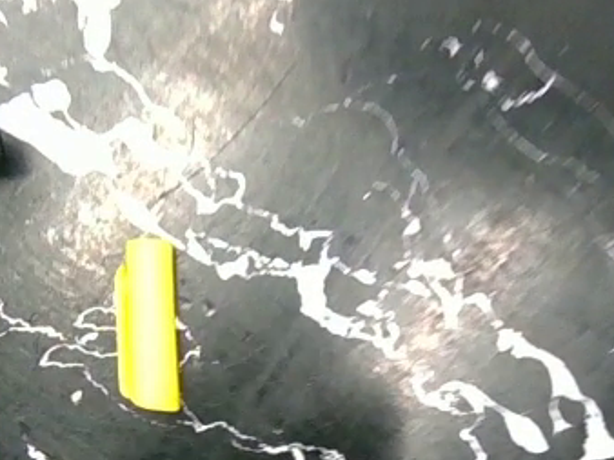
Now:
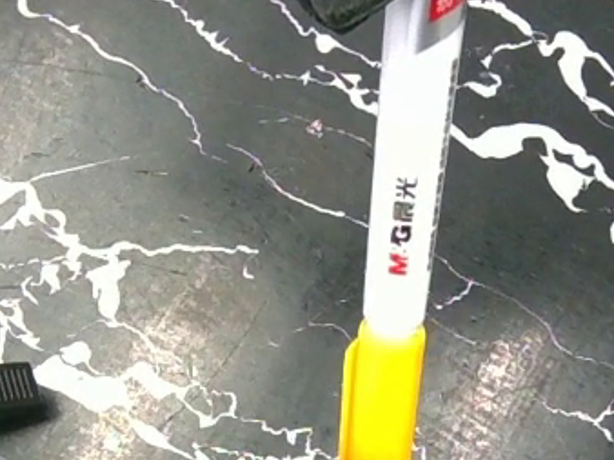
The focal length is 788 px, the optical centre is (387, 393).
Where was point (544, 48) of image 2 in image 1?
out of view
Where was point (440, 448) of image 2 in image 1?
[480, 279]
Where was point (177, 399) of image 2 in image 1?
[172, 172]
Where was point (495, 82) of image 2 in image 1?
out of view
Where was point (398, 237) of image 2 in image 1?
moved
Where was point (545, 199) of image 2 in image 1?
out of view
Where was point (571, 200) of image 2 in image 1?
out of view
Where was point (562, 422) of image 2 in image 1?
out of view
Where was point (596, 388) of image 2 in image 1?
out of view
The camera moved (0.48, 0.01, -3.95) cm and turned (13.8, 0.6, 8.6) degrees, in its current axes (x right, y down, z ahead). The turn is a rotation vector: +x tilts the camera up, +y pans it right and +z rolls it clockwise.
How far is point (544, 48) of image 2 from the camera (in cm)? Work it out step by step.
In image 1: out of view, so can't triangulate
Estimated depth ≈ 28.8 cm
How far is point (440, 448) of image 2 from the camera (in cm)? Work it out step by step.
In image 1: (480, 279)
Lens distortion: small
Without the rotation = (480, 279) rotated by (-13.8, -0.6, -8.6) degrees = (467, 457)
Disparity in x = 467 − 440 = 27 px
Pixels from centre = 467 − 387 = 80 px
Depth = (focal length × move right − pixels from centre × move ahead) / disparity = (788 × 0.48 − 80 × (-3.95)) / 27 = (378.24 − (-316)) / 27 = 694.24 / 27 = 25.7 cm
